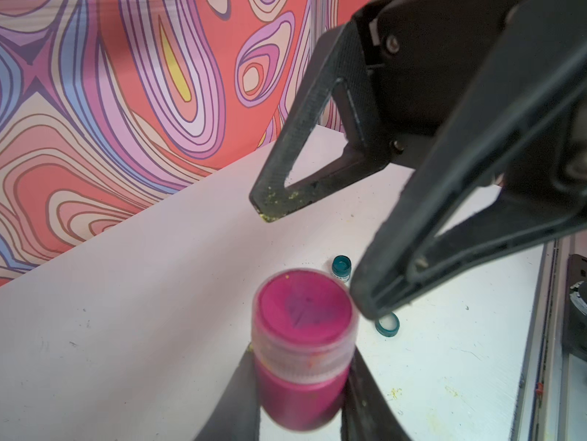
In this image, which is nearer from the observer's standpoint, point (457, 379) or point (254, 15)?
point (457, 379)

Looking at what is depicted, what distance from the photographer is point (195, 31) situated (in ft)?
1.738

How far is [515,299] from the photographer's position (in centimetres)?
38.7

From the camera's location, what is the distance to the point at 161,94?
0.527 meters

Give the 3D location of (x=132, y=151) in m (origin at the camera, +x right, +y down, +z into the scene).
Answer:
(-0.343, -0.138, 0.529)

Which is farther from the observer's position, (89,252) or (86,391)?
(89,252)

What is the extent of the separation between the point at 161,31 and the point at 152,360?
0.551m

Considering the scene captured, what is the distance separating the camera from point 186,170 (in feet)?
2.084

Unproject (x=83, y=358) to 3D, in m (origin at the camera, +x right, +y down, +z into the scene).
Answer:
(-0.293, 0.180, 0.352)

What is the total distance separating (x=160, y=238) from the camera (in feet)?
1.676

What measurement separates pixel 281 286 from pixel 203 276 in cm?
39.6

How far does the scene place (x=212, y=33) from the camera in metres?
0.556

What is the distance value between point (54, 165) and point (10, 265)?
185mm

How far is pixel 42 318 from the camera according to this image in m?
0.397

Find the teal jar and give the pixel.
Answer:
(342, 265)

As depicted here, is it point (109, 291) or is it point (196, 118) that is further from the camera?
point (196, 118)

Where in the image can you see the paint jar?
[302, 393]

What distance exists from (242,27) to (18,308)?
0.689 meters

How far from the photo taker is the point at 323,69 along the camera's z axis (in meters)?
0.101
